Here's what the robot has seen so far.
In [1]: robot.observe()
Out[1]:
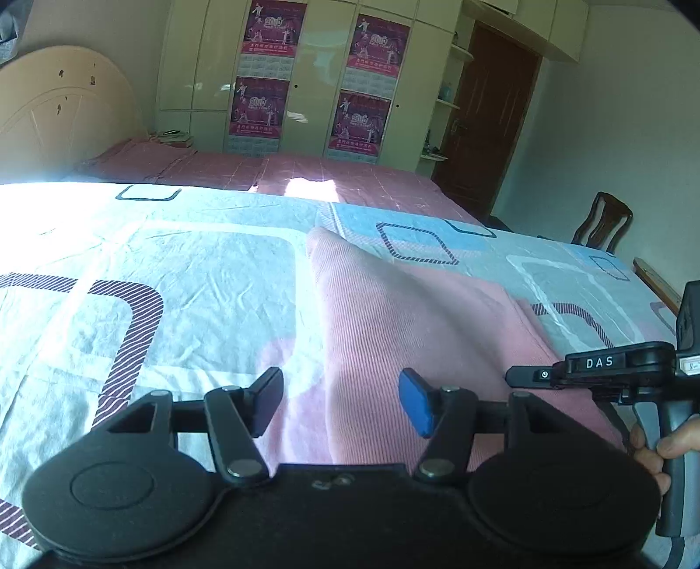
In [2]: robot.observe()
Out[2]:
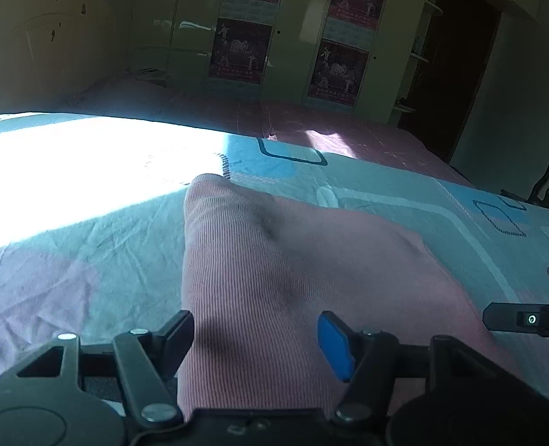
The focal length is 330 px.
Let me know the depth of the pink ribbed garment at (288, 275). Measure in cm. 21
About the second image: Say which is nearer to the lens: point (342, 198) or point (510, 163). point (342, 198)
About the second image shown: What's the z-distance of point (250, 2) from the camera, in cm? 193
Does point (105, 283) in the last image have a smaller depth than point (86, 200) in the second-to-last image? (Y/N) Y
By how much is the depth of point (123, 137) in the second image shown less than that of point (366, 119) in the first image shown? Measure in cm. 171
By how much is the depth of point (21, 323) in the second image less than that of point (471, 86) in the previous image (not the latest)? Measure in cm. 225
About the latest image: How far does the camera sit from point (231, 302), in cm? 17
